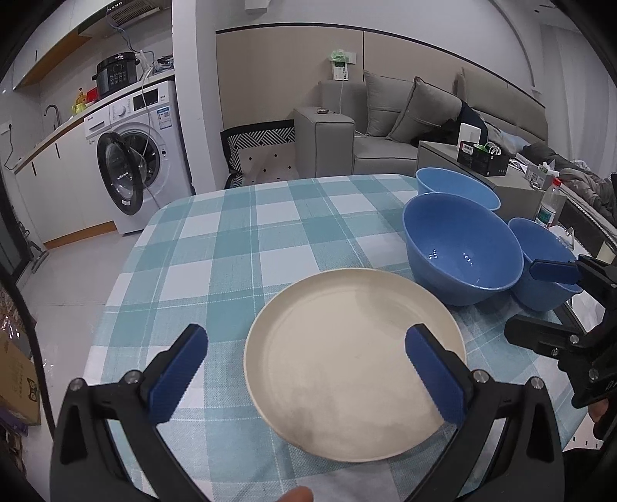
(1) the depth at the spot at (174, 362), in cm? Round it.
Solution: 7 cm.
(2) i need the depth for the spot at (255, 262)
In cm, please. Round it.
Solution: Around 34 cm.
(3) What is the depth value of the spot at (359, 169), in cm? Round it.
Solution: It's roughly 105 cm from the lens.
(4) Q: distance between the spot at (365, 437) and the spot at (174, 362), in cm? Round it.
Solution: Best guess: 17 cm.
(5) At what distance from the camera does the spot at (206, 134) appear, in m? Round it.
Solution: Maybe 1.06 m.
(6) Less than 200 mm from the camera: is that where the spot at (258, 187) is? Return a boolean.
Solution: False
